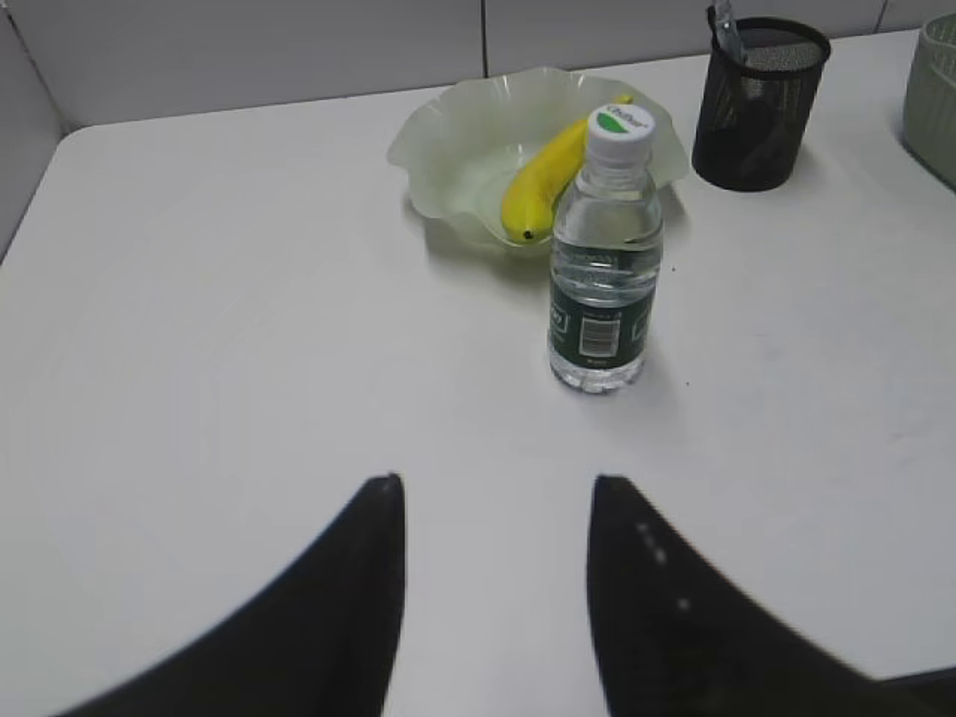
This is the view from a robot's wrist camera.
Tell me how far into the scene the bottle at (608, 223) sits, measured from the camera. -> The depth of the bottle at (608, 223) is 0.349 m.
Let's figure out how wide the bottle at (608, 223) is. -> The true width of the bottle at (608, 223) is 0.053 m.
